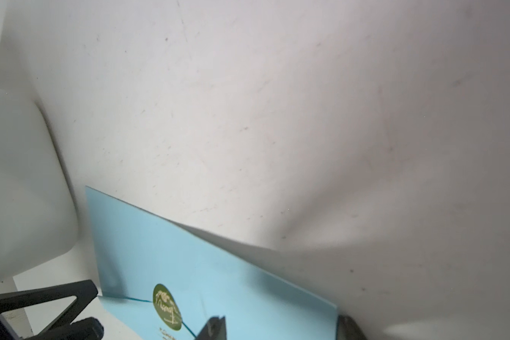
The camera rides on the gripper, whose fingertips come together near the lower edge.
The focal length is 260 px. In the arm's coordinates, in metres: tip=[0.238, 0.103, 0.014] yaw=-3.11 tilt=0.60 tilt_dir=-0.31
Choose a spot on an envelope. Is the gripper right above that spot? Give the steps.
Envelope: pixel (185, 258)
Where the gripper would land: (296, 306)
Offset right in the picture ≈ -0.072 m
Offset up in the picture ≈ -0.003 m
Picture right, in the arm's axes = (cos(yaw), sin(yaw)) = (cos(-3.11), sin(-3.11)) = (-1.000, -0.032)
Picture up, in the arm's axes = (-sin(yaw), cos(yaw)) = (0.032, -1.000)
Move = offset right * picture right + offset up * picture up = -0.072 * (-1.000, -0.032) + (-0.003) * (0.032, -1.000) = (0.072, 0.005) m
New position = tip + move = (0.238, 0.103) + (0.072, 0.005) = (0.310, 0.108) m
Distance to move = sqrt(0.072^2 + 0.005^2) = 0.072 m
Lined up (within 0.02 m)? 0.072 >= 0.02, so no
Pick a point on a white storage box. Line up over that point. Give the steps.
White storage box: pixel (0, 180)
Where the gripper would land: (296, 306)
Offset right in the picture ≈ -0.224 m
Offset up in the picture ≈ 0.026 m
Picture right, in the arm's axes = (cos(yaw), sin(yaw)) = (cos(-3.11), sin(-3.11)) = (-1.000, -0.032)
Picture up, in the arm's axes = (-sin(yaw), cos(yaw)) = (0.032, -1.000)
Move = offset right * picture right + offset up * picture up = -0.224 * (-1.000, -0.032) + 0.026 * (0.032, -1.000) = (0.225, -0.019) m
New position = tip + move = (0.238, 0.103) + (0.225, -0.019) = (0.463, 0.084) m
Distance to move = sqrt(0.225^2 + (-0.019)^2) = 0.226 m
Lined up before the move (within 0.02 m)? 0.226 >= 0.02, so no
